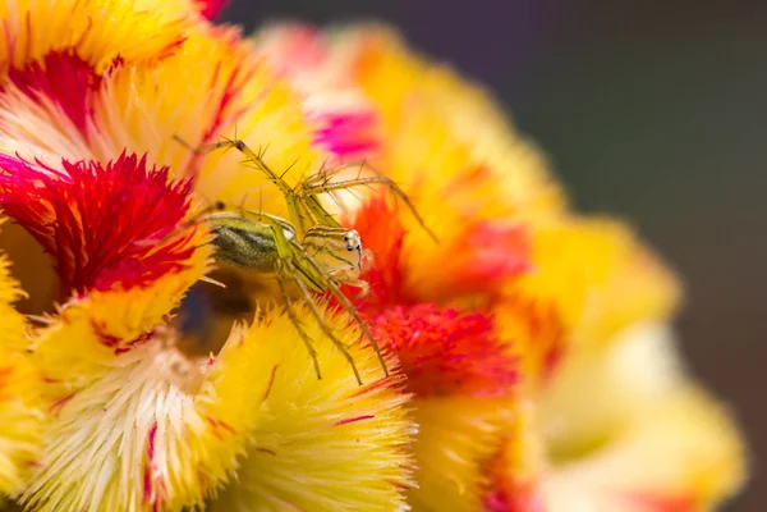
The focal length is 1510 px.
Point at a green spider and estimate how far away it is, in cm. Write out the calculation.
Pixel: (298, 245)
Endpoints: (178, 137), (387, 375)
Span in the image = √((387 - 178)² + (375 - 137)²) = 317 px
True span ≈ 1.7 cm
Depth = focal length × true span / span in the image = 1510 × 1.7 / 317 = 8.1 cm
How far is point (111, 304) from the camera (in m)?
0.075
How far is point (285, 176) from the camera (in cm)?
8.3
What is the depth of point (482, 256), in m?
0.092
